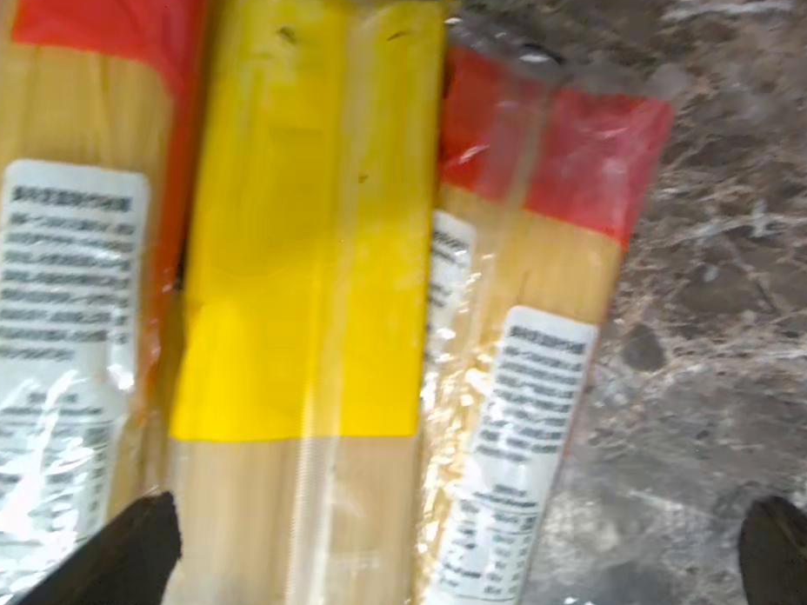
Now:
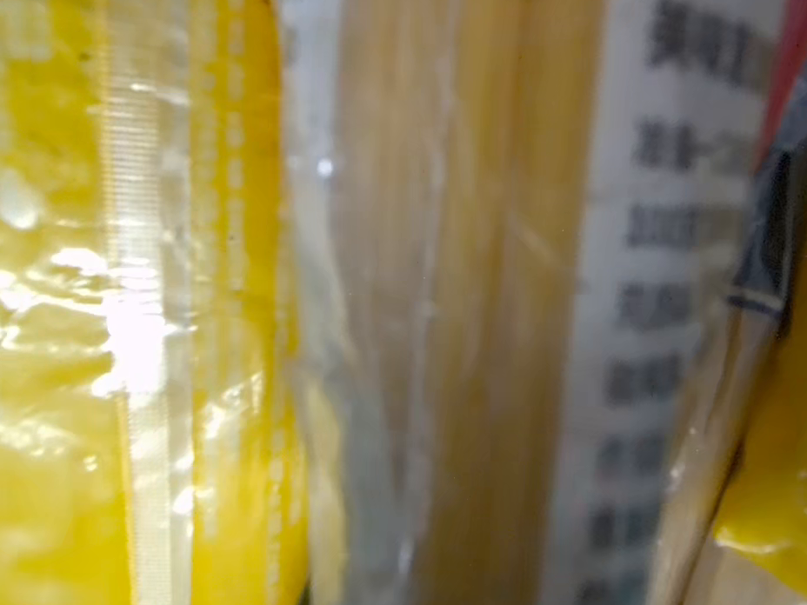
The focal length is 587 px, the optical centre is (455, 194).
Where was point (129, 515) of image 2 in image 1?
out of view
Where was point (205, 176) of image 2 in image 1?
out of view
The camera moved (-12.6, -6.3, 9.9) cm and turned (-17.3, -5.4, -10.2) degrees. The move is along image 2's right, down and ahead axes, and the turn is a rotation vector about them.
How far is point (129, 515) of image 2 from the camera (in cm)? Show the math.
Match in image 1: out of view, so can't triangulate
Depth ≈ 10.5 cm
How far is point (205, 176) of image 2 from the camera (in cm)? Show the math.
Match in image 1: out of view, so can't triangulate
Depth ≈ 8.8 cm
